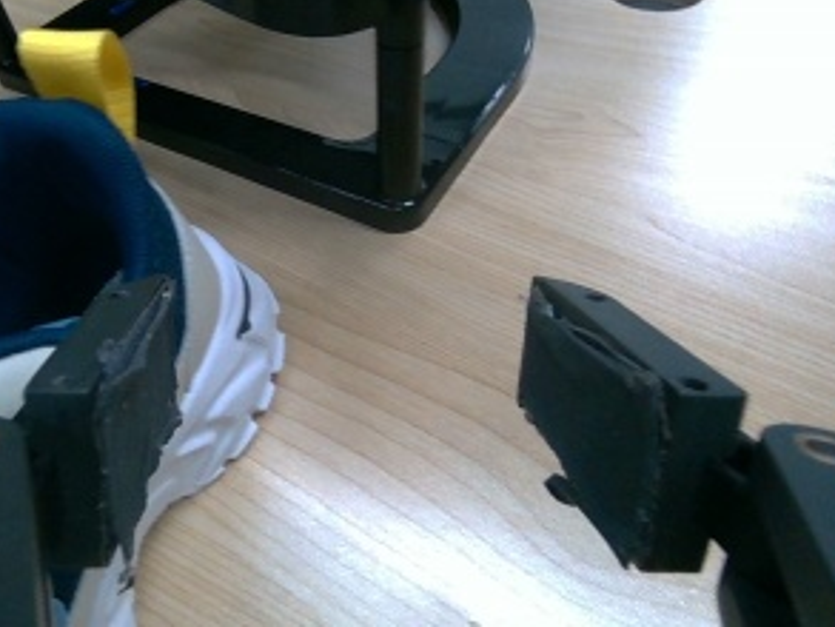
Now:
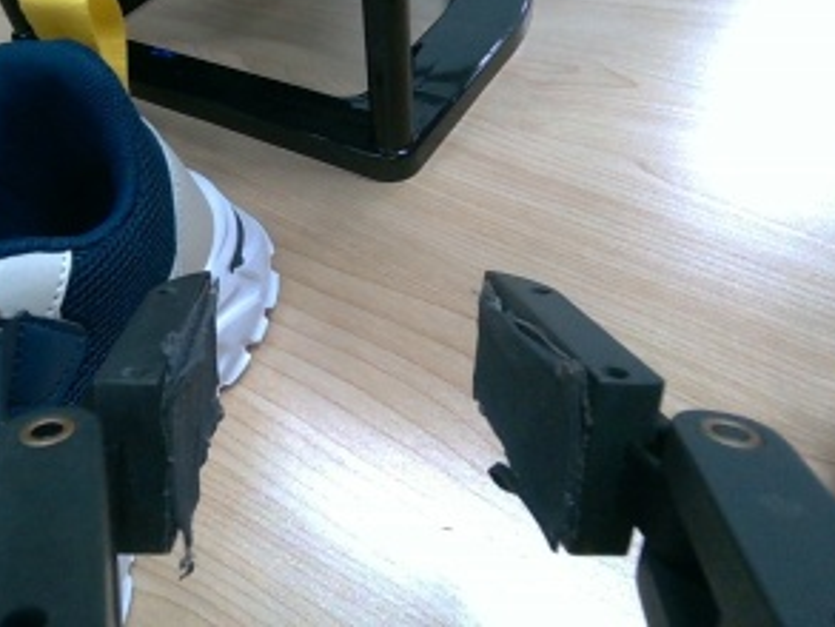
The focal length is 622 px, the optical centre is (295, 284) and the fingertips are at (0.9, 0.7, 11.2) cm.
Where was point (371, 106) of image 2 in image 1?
[379, 155]
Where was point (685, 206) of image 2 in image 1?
[698, 266]
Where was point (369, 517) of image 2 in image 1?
[387, 608]
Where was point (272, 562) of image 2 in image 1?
out of view
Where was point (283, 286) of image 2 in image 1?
[288, 346]
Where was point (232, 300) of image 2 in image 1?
[240, 368]
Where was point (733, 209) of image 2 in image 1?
[746, 270]
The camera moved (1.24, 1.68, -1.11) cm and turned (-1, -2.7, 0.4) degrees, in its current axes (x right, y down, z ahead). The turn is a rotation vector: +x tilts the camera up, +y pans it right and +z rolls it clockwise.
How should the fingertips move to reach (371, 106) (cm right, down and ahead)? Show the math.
In image 1: (379, 155)
Lens distortion: small
With the camera's turn undone = (379, 155) rotated by (1, 2.7, -0.4) degrees = (408, 142)
Parallax in x = 408 - 371 = 37 px
Pixels from centre = 408 - 295 = 113 px
Depth = (focal length * move right - pixels from centre * move ahead) / parallax = (622 * 1.24 - 113 * (-1.11)) / 37 = (771.28 - (-125.43)) / 37 = 896.71 / 37 = 24.2 cm
Right of the camera = (x - centre x) * depth / focal length = (371 - 295) * 24.2 / 622 = 3.0 cm
Down from the camera = (y - centre y) * depth / focal length = (106 - 284) * 24.2 / 622 = -6.9 cm
From the fingertips = (right, down, depth) - fingertips = (3.0, -6.9, 24.2) - (0.9, 0.7, 11.2) = (2.1, -7.6, 13.0) cm
Would closing now pinch that exact spot? no
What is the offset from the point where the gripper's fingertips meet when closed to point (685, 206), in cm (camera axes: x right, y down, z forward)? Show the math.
In image 1: (698, 266)
Lens distortion: small
With the camera's turn undone = (698, 266) rotated by (1, 2.7, -0.4) degrees = (741, 251)
Parallax in x = 741 - 685 = 56 px
Pixels from centre = 741 - 295 = 446 px
Depth = (focal length * move right - pixels from centre * move ahead) / parallax = (622 * 1.24 - 446 * (-1.11)) / 56 = (771.28 - (-495.06)) / 56 = 1266.34 / 56 = 22.6 cm
Right of the camera: about 14.3 cm
Down from the camera: about -2.9 cm
From the fingertips = (right, down, depth) - fingertips = (14.3, -2.9, 22.6) - (0.9, 0.7, 11.2) = (13.4, -3.6, 11.4) cm
Would closing now pinch that exact spot? no
